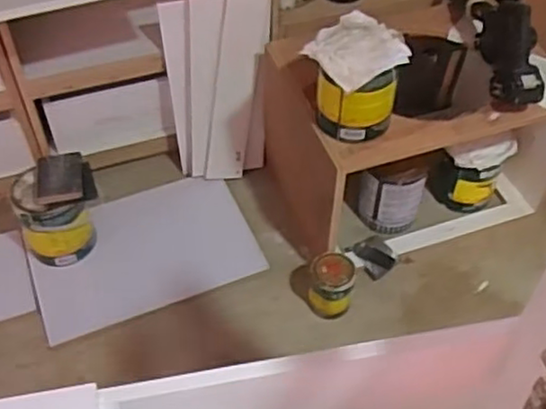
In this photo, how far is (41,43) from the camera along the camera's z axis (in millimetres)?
1690

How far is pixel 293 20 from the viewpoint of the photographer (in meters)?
1.81

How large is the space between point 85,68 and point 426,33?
949 millimetres

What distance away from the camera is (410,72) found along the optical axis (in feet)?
6.68

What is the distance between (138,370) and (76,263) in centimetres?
34.6

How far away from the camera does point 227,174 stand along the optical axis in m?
1.93

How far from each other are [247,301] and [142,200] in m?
0.45

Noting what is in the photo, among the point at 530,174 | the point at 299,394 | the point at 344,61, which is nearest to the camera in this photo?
the point at 299,394

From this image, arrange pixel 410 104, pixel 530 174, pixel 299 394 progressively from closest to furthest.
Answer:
pixel 299 394
pixel 530 174
pixel 410 104

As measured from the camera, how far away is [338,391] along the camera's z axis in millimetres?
916

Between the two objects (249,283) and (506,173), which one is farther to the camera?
(506,173)

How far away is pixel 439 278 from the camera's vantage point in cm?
180.1

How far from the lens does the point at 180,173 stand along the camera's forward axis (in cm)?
202.2

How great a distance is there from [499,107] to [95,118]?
1.06 meters

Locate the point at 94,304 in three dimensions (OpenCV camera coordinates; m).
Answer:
(-0.471, 0.264, 1.806)

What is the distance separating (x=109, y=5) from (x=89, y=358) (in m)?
0.88

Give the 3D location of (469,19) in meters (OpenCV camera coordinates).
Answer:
(0.485, -0.458, 1.695)

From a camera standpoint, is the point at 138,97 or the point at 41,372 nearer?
the point at 41,372

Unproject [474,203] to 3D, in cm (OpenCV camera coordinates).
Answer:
(55.4, -0.2, 188.0)

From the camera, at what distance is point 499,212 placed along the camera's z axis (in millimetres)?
1893

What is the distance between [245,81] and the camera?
1807mm

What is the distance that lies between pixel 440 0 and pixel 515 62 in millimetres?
491
